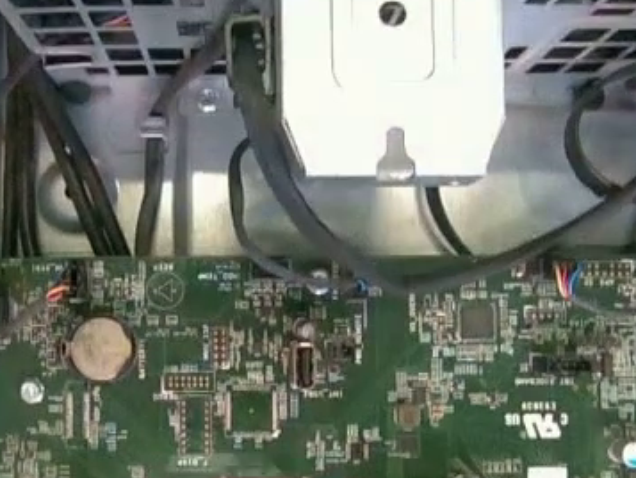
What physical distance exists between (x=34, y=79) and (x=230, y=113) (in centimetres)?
6.7

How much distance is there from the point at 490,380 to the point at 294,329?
2.61 inches

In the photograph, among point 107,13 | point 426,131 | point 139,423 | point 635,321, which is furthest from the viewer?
point 635,321

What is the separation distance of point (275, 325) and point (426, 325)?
0.163ft

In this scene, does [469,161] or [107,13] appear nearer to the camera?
[469,161]

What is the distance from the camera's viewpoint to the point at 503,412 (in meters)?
0.236

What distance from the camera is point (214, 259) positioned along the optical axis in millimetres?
232

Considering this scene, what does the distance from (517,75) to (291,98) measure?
0.126 meters

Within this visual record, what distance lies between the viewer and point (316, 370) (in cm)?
23.1

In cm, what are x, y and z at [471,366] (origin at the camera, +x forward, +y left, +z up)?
(23.6, -5.0, -4.2)

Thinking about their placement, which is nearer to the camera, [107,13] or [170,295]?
[107,13]

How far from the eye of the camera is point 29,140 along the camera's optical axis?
0.242 metres

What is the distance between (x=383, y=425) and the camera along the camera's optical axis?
0.231 meters

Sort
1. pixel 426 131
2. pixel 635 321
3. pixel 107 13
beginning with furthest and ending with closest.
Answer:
1. pixel 635 321
2. pixel 107 13
3. pixel 426 131

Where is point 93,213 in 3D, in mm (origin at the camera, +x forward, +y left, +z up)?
(238, 77, 9)

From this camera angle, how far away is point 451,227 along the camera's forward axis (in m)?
0.245

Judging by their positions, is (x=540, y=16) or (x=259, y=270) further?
(x=259, y=270)

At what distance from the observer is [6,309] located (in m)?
0.220

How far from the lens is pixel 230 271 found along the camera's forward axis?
0.232m

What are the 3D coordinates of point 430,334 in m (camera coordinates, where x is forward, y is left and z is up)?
(0.236, -0.036, -0.031)

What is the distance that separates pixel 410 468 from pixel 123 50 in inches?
6.36

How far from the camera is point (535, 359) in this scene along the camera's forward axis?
23.7 cm

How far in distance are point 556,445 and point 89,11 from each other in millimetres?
195
